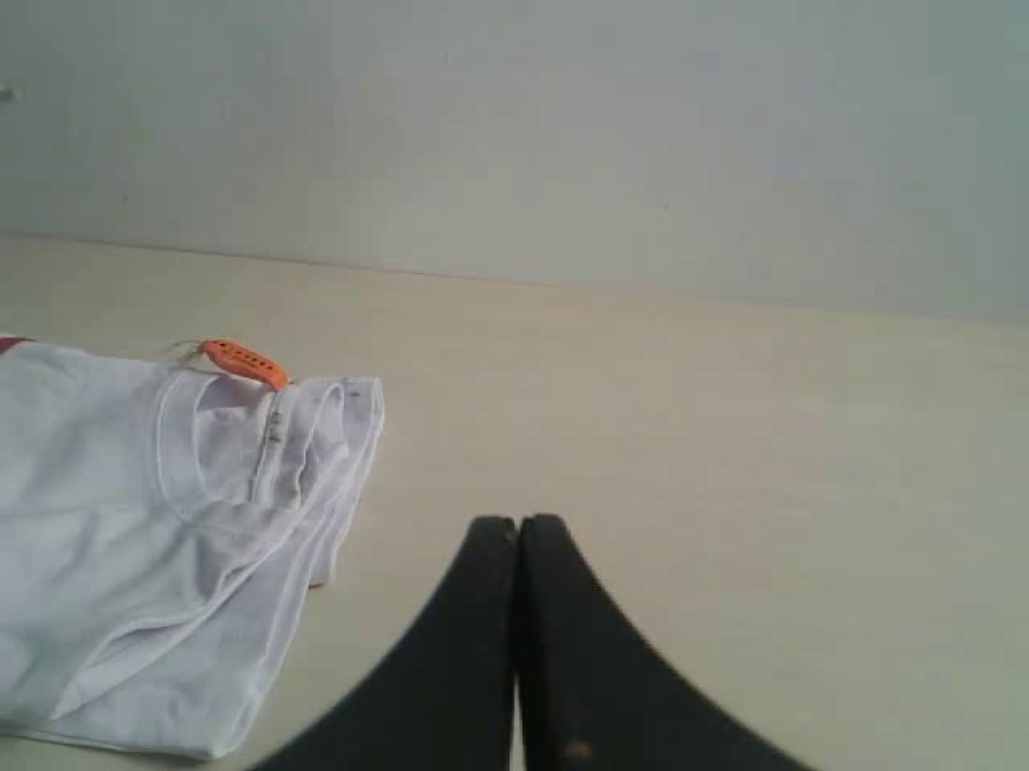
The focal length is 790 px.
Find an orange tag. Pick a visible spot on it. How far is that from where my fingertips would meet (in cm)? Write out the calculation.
Where the fingertips would meet: pixel (522, 578), depth ≈ 12.0 cm
Orange tag: pixel (237, 360), depth ≈ 44.8 cm
Forward = object depth - fingertip depth = 44.8 - 12.0 = 32.8 cm
Right of the fingertips ≈ -15.6 cm
Down from the fingertips ≈ -3.1 cm
Distance = sqrt(forward^2 + right^2 + down^2) = sqrt(32.8^2 + (-15.6)^2 + (-3.1)^2) = 36.5 cm
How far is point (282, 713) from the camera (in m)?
0.313
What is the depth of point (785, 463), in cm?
48.6
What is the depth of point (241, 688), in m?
0.321
